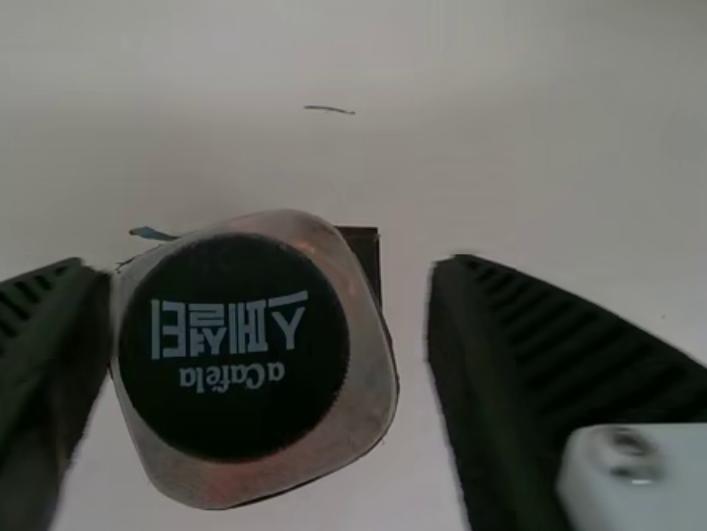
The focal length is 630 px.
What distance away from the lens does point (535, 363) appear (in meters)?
0.093

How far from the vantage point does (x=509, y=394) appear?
0.289ft

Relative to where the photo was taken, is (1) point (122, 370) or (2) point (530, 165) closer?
(1) point (122, 370)

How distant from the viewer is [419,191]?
0.286 m

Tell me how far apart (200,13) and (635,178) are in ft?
0.724

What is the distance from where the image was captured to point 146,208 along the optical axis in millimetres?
273

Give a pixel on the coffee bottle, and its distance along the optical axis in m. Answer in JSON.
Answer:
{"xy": [234, 349], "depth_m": 0.103}

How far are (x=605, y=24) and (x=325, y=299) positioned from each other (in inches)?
10.63

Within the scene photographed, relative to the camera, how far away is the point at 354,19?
296 mm

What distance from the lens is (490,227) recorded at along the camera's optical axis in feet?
0.941

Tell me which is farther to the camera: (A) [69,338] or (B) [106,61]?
(B) [106,61]

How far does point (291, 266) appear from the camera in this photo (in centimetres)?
10.7

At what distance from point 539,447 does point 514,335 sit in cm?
2.4

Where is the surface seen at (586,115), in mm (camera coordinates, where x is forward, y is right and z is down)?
(300, 111, -72)

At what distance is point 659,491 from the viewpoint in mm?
67

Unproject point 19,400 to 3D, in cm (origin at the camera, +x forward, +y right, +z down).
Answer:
(8.2, -4.5, 1.8)

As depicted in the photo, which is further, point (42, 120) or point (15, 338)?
point (42, 120)

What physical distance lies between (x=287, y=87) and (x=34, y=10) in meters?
0.128
